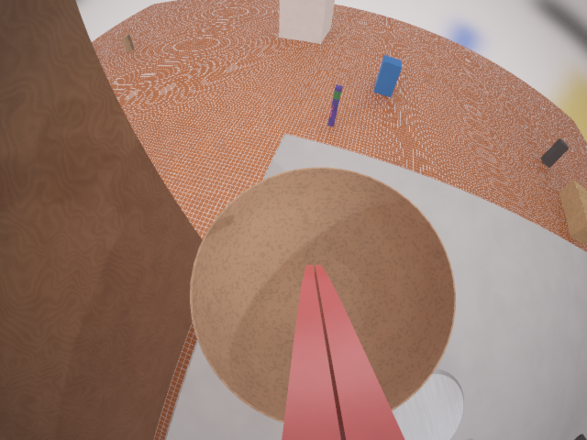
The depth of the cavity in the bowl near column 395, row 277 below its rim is 3.0 in.
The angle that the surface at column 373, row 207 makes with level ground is 78 deg.
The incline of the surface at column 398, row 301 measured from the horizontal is 53 deg.
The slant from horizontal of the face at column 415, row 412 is 0 deg.
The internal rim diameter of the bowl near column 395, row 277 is 6.3 in.
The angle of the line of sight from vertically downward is 27 deg.
